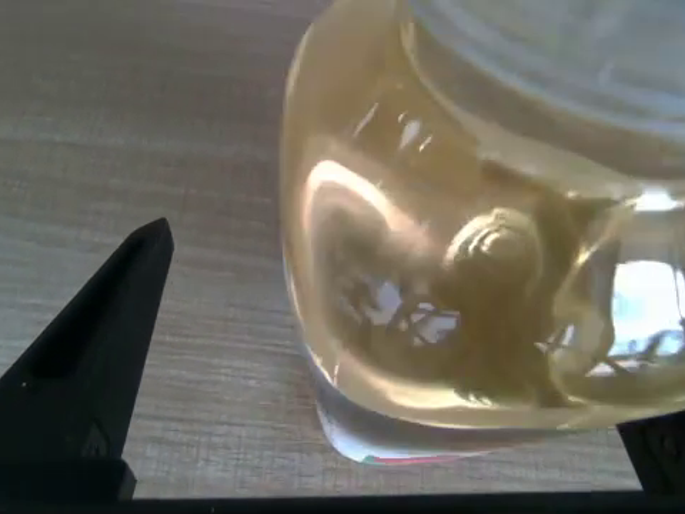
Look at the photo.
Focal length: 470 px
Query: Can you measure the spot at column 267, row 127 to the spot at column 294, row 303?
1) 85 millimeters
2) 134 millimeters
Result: 1) 85 millimeters
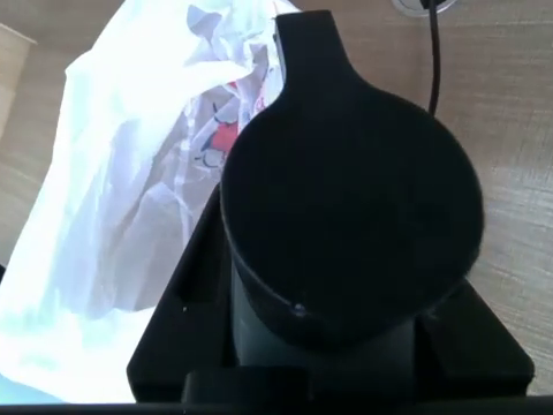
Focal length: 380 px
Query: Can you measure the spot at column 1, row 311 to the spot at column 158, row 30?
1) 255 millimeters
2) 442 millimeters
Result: 1) 255 millimeters
